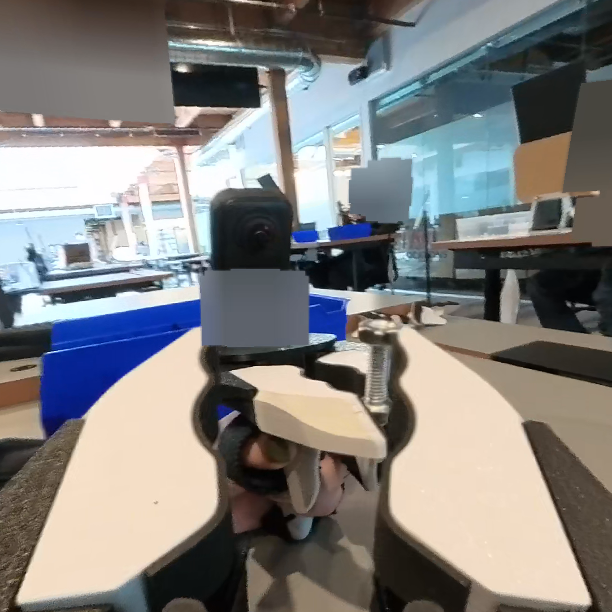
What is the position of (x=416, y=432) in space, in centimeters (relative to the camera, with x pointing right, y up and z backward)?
(2.1, -2.5, -8.5)

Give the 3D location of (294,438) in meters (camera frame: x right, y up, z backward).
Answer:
(-0.004, -0.048, -0.154)

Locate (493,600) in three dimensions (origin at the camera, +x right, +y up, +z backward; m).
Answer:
(0.025, -0.039, -0.055)

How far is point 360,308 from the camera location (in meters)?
0.848

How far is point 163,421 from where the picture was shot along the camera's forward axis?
87 mm

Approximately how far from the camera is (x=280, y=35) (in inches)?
204.02

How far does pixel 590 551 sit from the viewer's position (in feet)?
0.201

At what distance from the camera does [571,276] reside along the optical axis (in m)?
2.173

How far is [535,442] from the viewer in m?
0.082

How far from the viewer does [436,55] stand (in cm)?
507.6

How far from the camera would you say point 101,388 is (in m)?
0.369

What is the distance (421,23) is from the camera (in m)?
5.203
